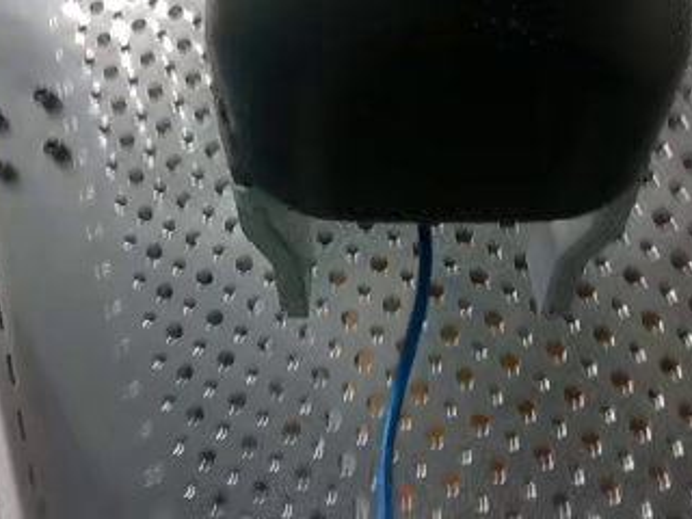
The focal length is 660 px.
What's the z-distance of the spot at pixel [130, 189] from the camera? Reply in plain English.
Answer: Looks like 32.5cm.
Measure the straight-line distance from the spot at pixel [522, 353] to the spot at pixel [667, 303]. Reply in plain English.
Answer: About 6.2cm apart.
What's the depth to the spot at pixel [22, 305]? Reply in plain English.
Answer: Around 32.5cm.
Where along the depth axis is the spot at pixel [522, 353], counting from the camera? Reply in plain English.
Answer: Looks like 27.3cm.
